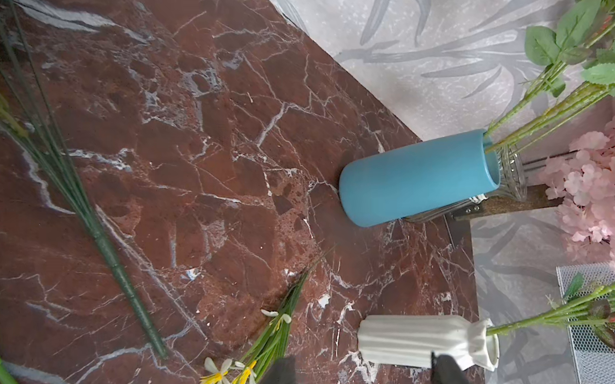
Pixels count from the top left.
For this image, determine the depth of the spot at pixel (130,5).

339 mm

Checking: how far is the spot at pixel (192,283) from my camera right now?

322 mm

Depth reading at the spot at pixel (199,379)?

308 mm

Which is farther away in this picture, the spot at pixel (10,241) or the spot at pixel (465,283)?

the spot at pixel (465,283)

Compare the spot at pixel (69,329) with the spot at pixel (140,15): which one is closer to the camera?

the spot at pixel (69,329)

What's the spatial distance between the spot at pixel (10,241) and the spot at pixel (140,15)?

215 mm

